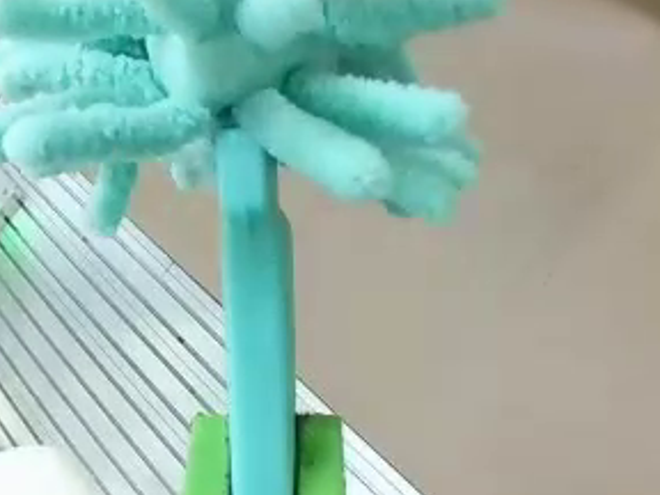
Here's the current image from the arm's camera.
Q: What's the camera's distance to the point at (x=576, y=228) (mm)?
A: 608
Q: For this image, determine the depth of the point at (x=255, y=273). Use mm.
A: 114
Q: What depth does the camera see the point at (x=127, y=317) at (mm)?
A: 929
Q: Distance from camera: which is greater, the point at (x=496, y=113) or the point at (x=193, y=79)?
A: point at (x=496, y=113)
